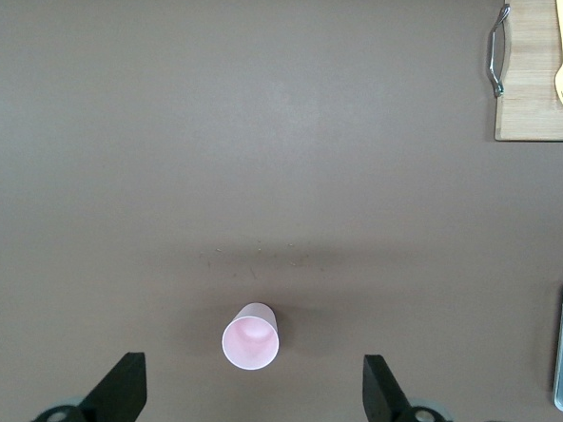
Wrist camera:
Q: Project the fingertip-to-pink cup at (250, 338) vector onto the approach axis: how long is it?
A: 0.383 m
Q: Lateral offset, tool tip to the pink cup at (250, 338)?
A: Left: 0.035 m
